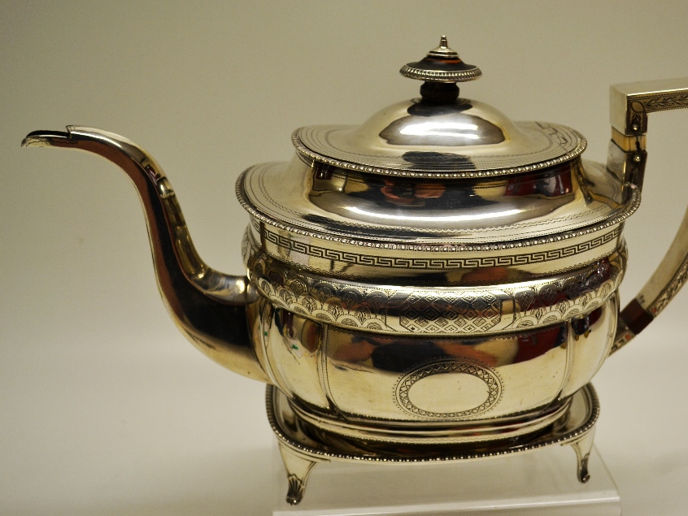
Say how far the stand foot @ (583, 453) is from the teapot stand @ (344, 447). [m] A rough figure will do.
0.11
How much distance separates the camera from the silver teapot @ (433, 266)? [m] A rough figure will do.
0.50
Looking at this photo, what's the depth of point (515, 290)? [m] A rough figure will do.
0.50
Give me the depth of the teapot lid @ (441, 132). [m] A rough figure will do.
0.53
